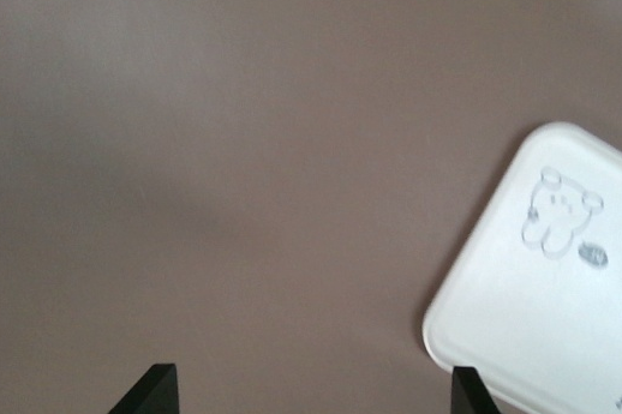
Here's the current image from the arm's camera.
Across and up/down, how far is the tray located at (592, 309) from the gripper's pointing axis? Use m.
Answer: right by 0.211 metres, down by 0.030 metres
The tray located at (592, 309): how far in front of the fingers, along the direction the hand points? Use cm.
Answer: around 20.7 centimetres
